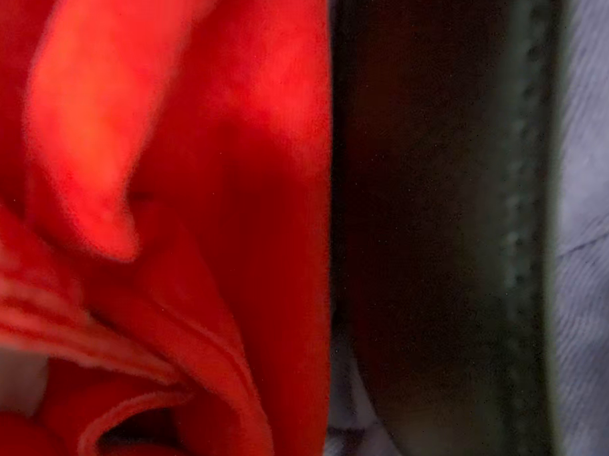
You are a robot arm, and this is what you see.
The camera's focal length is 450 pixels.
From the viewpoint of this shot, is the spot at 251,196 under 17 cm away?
yes
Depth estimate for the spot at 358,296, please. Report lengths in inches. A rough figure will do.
roughly 3 in
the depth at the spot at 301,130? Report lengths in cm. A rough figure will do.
roughly 8 cm
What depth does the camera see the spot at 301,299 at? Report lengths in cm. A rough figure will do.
roughly 9 cm
